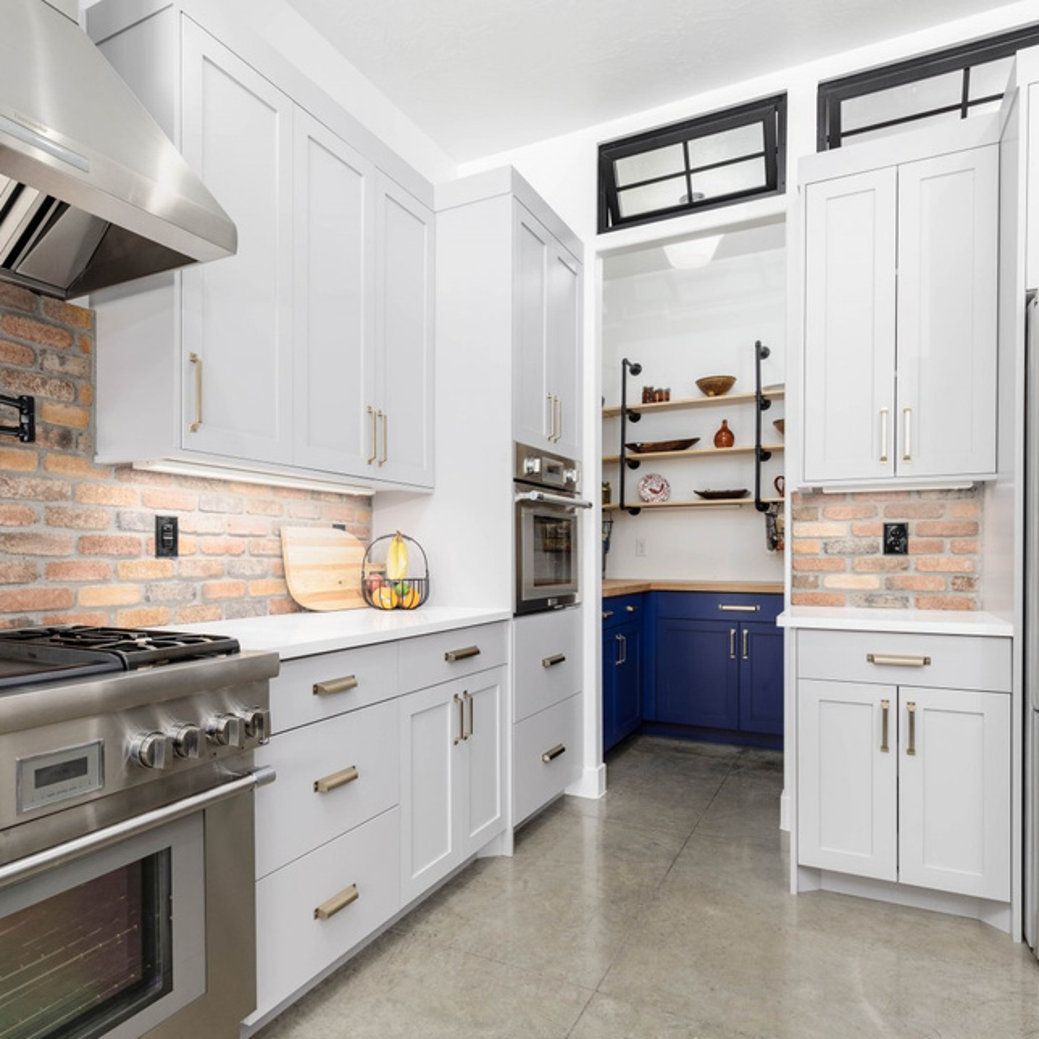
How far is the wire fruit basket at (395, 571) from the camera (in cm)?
297.9
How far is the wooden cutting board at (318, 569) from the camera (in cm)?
285.0
